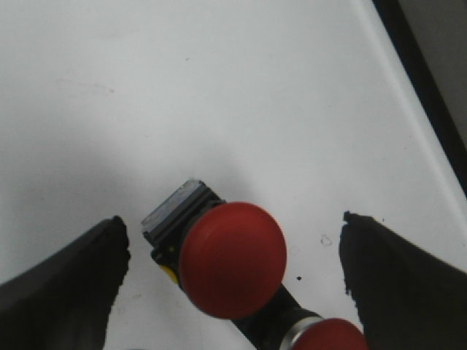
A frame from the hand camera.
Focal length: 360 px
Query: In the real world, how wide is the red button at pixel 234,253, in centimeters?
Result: 3.9
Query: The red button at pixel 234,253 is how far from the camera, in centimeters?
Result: 12.0
